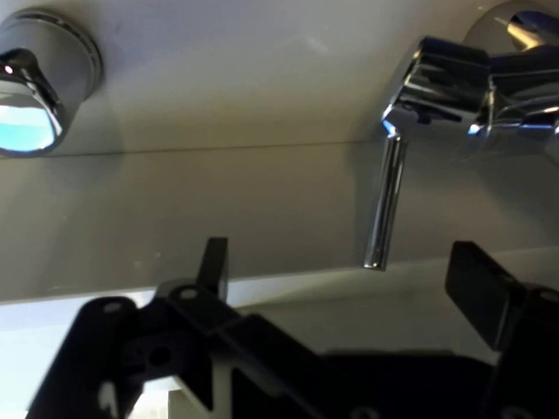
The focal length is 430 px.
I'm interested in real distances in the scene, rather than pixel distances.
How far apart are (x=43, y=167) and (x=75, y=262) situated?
0.076 meters

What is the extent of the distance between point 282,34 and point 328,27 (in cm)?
2.4

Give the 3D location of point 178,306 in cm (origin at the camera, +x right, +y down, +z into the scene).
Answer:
(-2.6, 2.5, 11.0)

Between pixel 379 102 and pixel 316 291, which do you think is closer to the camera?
pixel 316 291

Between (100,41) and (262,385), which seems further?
(100,41)

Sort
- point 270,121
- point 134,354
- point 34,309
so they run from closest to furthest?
1. point 134,354
2. point 34,309
3. point 270,121

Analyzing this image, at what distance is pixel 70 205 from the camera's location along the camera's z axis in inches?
8.15

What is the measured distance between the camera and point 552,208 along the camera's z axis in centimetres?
24.2

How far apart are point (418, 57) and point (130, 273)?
5.93 inches

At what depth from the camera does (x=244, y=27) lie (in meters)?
0.211

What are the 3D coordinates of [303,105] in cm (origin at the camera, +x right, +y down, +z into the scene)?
(1.3, -6.0, 24.6)

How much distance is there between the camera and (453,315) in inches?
8.10

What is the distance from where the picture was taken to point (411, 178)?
25.0cm

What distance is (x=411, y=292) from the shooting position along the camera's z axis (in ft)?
0.698

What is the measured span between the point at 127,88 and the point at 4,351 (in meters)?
0.139

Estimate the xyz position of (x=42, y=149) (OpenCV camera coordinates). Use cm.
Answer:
(-9.6, -2.4, 16.8)

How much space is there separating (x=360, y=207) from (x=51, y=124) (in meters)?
0.149

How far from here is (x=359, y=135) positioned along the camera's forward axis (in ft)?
0.880

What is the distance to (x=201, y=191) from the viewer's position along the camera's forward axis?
8.82 inches

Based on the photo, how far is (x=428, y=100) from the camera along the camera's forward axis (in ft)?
0.588

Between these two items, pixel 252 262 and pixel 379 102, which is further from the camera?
pixel 379 102

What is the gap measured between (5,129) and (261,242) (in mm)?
115

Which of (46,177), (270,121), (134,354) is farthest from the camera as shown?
(270,121)
